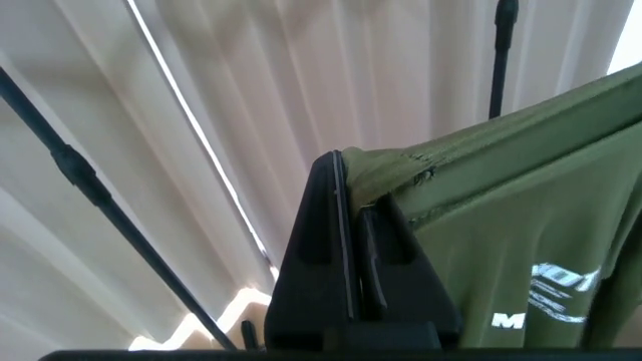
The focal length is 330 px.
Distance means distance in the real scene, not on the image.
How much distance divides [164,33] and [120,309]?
2.751 ft

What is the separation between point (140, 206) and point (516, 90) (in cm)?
109.0

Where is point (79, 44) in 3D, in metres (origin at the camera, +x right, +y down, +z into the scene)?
(-0.448, -0.258, 0.625)

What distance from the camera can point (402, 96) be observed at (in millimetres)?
868

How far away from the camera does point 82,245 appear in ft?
2.843

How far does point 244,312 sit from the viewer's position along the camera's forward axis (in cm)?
116.1

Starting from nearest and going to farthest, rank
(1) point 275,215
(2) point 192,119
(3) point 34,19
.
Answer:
(3) point 34,19
(2) point 192,119
(1) point 275,215

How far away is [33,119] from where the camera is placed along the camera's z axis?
39.0 centimetres

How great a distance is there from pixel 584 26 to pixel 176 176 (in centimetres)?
115.6

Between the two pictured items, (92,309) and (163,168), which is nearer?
(163,168)

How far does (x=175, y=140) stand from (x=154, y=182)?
0.404ft

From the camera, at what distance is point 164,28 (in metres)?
0.660

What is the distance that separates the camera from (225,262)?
1.021m

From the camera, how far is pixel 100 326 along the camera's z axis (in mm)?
1044

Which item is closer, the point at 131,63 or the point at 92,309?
the point at 131,63

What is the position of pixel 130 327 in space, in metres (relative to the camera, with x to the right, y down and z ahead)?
(-0.607, 0.484, 1.076)

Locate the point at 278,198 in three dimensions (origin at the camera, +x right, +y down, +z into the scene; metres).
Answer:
(-0.109, 0.051, 0.948)

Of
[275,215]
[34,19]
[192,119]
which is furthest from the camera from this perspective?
[275,215]

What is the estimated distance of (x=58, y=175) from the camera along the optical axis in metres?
0.759

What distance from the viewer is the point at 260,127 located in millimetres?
822

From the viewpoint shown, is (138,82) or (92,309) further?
(92,309)

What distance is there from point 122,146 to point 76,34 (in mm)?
239

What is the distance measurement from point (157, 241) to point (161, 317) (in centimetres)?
34.3
